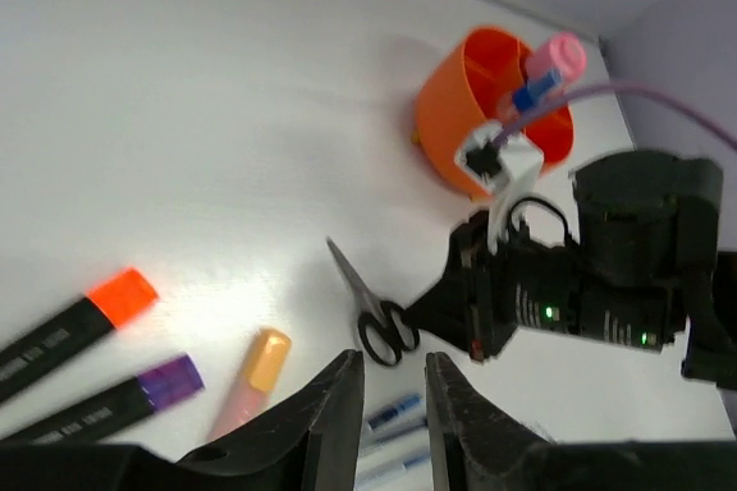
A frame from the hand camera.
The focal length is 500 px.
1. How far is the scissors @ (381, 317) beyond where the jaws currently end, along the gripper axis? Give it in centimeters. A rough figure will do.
Approx. 17 centimeters.
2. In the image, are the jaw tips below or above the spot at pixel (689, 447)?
The jaw tips appear above the spot at pixel (689, 447) in the image.
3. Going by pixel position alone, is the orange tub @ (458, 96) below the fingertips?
No.
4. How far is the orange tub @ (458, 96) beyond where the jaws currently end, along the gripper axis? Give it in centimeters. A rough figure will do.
Approx. 33 centimeters.
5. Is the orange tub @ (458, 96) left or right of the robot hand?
Confirmed: right.
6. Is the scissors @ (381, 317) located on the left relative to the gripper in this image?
Yes.
